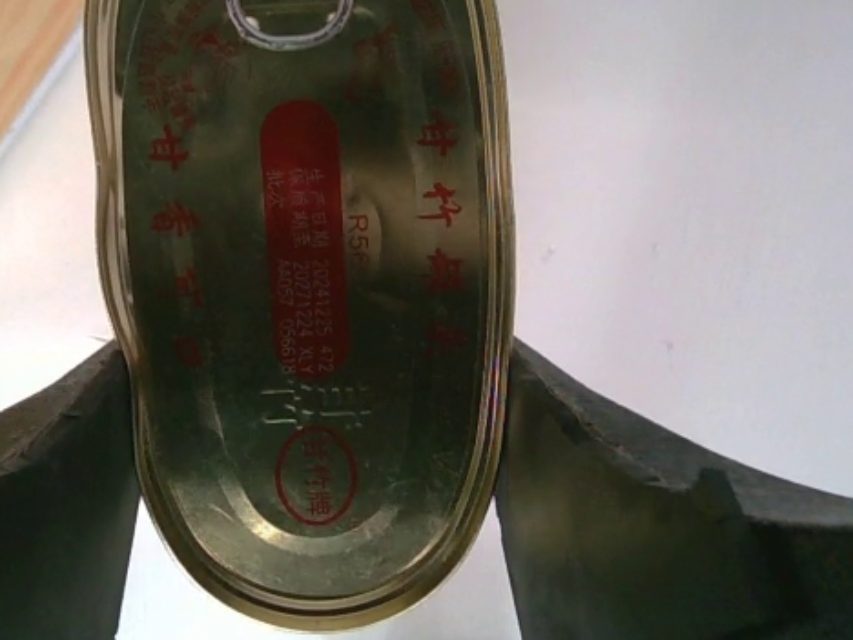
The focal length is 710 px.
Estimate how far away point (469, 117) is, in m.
0.118
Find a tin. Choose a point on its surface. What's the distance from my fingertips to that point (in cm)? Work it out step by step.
Where the fingertips would meet: at (321, 343), depth ≈ 14.9 cm
Tin: at (294, 51), depth ≈ 11.7 cm
Forward = object depth − fingertip depth = 11.7 − 14.9 = -3.2 cm
Right of the fingertips ≈ -0.4 cm
Down from the fingertips ≈ -5.1 cm
Straight-line distance = √(forward² + right² + down²) = √((-3.2)² + (-0.4)² + (-5.1)²) = 6.0 cm
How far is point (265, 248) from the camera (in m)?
0.123
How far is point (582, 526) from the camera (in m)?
0.089
